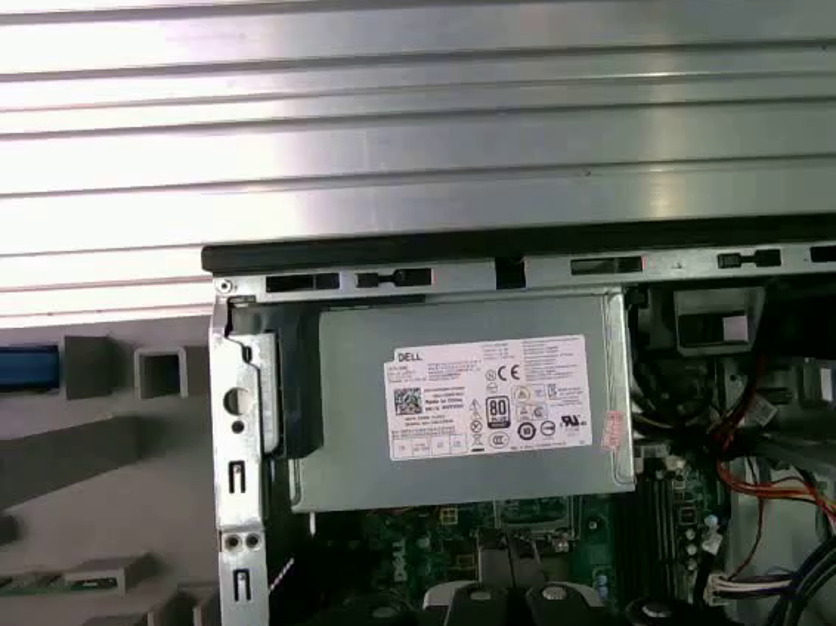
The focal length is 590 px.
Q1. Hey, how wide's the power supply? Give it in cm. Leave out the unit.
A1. 8

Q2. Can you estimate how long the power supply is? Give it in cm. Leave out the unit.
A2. 12

